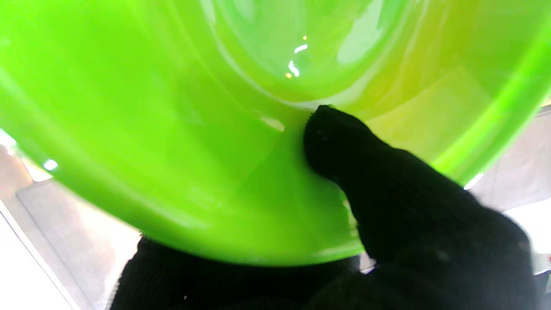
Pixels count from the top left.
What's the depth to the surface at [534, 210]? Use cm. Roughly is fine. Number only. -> 75
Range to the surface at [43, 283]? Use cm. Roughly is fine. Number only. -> 47
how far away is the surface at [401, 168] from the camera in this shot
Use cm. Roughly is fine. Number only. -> 6
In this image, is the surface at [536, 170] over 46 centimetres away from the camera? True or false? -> true
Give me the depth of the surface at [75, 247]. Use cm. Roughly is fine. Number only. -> 48
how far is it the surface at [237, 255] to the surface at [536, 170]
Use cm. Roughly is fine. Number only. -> 103
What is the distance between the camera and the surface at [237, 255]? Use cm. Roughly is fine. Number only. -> 8
